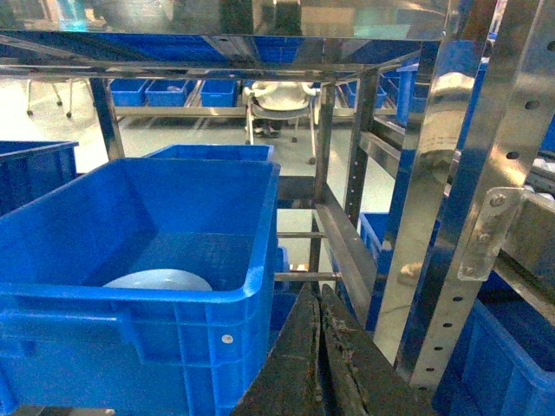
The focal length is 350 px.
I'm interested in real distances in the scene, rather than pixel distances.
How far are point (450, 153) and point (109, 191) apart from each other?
58.5 cm

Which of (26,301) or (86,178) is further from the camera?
(86,178)

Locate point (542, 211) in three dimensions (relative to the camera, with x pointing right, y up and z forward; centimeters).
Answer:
(26.3, 0.5, 35.0)

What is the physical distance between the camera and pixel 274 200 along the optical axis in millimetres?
505

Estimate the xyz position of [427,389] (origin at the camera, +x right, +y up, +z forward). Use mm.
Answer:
(232, -279, 555)

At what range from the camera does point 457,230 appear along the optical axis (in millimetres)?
402

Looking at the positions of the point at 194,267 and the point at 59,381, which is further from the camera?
the point at 194,267

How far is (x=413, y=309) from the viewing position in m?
0.440

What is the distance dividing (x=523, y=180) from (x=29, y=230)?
1.950 ft

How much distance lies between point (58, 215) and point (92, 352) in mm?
281

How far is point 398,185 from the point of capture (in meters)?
0.368

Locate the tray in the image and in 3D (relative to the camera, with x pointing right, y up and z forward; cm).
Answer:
(160, 279), at (-19.8, -10.3, 56.3)

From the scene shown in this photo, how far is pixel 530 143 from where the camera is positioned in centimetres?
33.8

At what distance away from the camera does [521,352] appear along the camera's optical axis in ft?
1.626

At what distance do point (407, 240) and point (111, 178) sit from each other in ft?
1.801

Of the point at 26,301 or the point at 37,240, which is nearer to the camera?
the point at 26,301

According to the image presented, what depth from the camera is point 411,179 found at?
33.9cm

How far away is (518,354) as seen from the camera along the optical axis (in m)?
0.492
